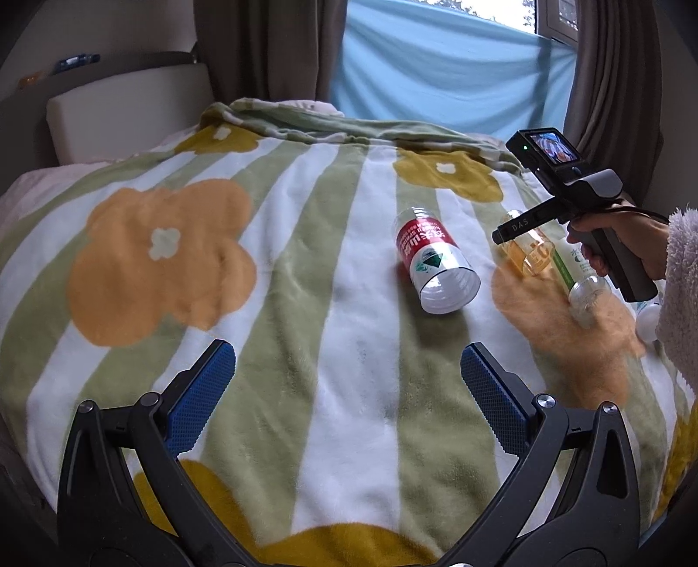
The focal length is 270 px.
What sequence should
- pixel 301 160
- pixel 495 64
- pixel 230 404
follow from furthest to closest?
pixel 495 64 > pixel 301 160 > pixel 230 404

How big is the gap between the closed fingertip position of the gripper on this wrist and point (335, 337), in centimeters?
10.6

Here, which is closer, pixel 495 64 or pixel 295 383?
pixel 295 383

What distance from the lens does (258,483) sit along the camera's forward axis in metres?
0.124

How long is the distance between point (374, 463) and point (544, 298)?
0.277m

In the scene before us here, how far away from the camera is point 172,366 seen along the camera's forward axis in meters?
0.185

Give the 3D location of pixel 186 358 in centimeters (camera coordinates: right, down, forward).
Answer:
(-14.0, 7.8, 19.2)

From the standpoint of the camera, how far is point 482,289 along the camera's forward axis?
0.939 ft

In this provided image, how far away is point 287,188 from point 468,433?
1.325ft

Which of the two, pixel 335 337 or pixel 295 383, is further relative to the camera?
pixel 335 337

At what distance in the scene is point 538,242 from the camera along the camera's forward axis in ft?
0.952

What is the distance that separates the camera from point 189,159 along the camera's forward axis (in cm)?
44.0

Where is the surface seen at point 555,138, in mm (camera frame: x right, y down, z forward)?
(224, -141, 203)

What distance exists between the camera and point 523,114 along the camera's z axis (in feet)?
2.849

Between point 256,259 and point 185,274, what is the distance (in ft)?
0.285

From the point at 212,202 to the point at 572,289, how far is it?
0.497 meters

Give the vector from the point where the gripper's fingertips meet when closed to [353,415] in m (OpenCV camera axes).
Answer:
(0.004, 0.074, 0.048)

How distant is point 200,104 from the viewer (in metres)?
0.728

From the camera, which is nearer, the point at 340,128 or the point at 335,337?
the point at 335,337

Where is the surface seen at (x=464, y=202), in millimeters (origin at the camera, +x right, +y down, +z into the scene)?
(208, -118, 442)

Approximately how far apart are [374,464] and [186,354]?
17.5 centimetres

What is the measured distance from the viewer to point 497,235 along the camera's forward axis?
1.000 ft

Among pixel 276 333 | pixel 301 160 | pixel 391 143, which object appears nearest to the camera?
pixel 276 333

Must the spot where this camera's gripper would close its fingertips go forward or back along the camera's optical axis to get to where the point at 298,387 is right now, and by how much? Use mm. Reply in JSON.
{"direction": "forward", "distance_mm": 58}

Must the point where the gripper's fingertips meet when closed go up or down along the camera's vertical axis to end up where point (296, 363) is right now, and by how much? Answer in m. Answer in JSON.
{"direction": "down", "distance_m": 0.042}

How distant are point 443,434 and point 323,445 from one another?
8.6 cm

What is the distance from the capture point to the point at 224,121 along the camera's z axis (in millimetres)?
574
